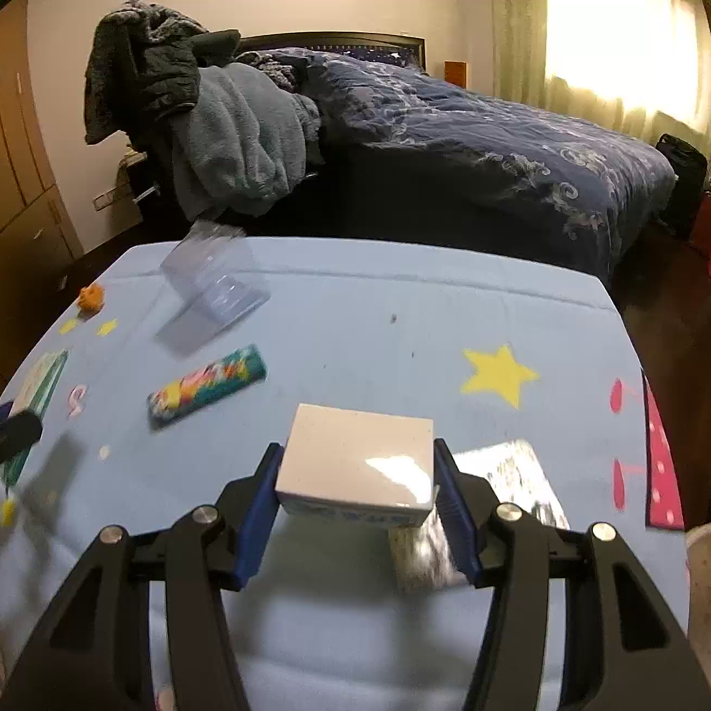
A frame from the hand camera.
With the camera turning rightward, would whatever is at the centre of the current view leave the shot earlier or later than the silvery wrapper?
earlier

To get rid of the silvery wrapper with a single half-width crop, which side should I cut away, left or right?
right

